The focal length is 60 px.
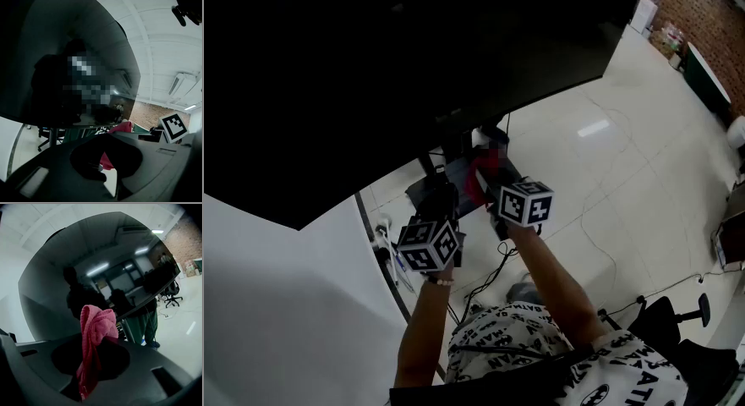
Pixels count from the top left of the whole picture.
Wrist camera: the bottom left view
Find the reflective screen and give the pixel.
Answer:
(83,263)

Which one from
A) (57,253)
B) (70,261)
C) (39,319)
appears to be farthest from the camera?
(70,261)

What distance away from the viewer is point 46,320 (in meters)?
0.590

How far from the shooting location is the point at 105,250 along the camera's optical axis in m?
1.940

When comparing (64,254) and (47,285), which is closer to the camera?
(47,285)

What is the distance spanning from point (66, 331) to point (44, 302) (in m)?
0.603

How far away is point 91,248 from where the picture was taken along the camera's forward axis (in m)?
1.660

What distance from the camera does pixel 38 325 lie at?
0.453m

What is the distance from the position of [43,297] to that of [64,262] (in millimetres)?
1714

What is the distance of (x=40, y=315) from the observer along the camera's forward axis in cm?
53.7

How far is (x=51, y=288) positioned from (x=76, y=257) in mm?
1589

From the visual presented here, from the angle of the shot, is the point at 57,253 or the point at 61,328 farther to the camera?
the point at 57,253

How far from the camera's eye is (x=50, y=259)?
1.117 m

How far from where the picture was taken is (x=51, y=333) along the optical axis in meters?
0.580

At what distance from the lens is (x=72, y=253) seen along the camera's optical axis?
56.93 inches

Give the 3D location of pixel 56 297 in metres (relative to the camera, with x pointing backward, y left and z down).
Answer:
(-1.024, 0.904, -0.160)

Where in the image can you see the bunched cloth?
[97,322]

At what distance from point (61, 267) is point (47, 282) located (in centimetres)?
134.8

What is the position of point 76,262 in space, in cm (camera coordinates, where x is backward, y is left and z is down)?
(-187.8, 92.7, -168.2)
